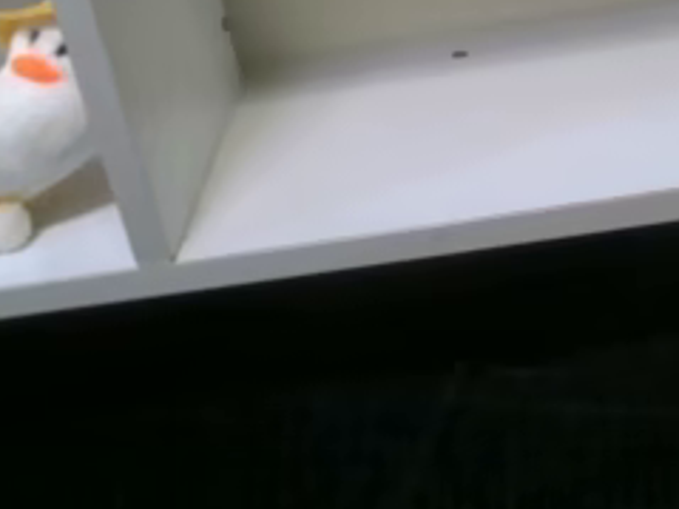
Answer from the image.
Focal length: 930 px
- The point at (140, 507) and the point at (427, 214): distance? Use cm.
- 15.6 cm
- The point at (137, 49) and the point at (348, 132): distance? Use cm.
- 10.6 cm
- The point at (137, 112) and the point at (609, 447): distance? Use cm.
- 20.0 cm
